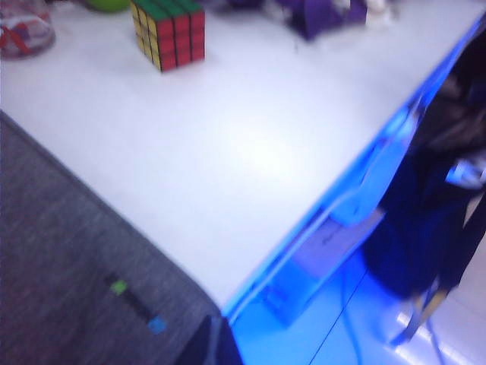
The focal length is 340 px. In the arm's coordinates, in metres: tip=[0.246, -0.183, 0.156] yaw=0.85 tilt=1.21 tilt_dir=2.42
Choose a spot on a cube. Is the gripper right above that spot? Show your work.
Cube: pixel (169, 26)
Where the gripper would land: below the picture
Error right in the picture ≈ -0.076 m
Error up in the picture ≈ 0.317 m
Picture right, in the arm's axes = (cos(yaw), sin(yaw)) = (cos(0.85), sin(0.85)) = (0.660, 0.751)
Picture up, in the arm's axes = (-sin(yaw), cos(yaw)) = (-0.751, 0.660)
Move = error right * picture right + error up * picture up = -0.076 * (0.660, 0.751) + 0.317 * (-0.751, 0.660) = (-0.288, 0.152) m
New position = tip + move = (0.246, -0.183) + (-0.288, 0.152) = (-0.042, -0.031) m
Length of the move = sqrt((-0.288)^2 + 0.152^2) = 0.326 m
Lined up (within 0.02 m)? 0.326 >= 0.02, so no
